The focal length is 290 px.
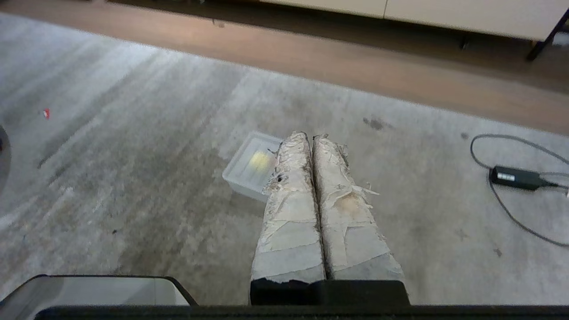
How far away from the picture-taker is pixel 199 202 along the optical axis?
80.3cm

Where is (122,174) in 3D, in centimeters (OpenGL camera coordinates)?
(-50.7, -3.9, -87.5)

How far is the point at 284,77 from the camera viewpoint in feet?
3.714

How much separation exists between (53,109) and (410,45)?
147.5 cm

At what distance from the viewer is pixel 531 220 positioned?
0.741 metres

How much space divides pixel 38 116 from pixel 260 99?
837 mm

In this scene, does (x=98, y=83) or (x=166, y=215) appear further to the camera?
(x=98, y=83)

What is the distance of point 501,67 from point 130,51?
1592mm

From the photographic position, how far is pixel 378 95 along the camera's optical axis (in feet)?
3.424

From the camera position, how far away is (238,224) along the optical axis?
75.9 cm

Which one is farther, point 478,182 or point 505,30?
point 505,30

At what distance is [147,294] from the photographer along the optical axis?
433 millimetres

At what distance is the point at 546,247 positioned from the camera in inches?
27.55

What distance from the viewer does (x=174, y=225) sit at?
2.511 feet

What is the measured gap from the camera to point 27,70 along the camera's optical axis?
1248 mm

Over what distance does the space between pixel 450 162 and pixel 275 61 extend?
77.7 cm

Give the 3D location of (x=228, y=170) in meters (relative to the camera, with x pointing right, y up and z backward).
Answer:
(-0.157, -0.026, -0.777)

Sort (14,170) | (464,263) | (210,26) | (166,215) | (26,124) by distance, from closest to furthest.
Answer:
(464,263)
(166,215)
(14,170)
(26,124)
(210,26)

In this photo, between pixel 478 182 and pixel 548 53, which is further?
pixel 548 53

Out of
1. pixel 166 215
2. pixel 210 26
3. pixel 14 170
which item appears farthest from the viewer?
pixel 210 26

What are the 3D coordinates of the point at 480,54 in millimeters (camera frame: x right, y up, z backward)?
(810, 446, -1173)

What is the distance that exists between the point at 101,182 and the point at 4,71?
91.6 centimetres

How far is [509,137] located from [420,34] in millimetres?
631
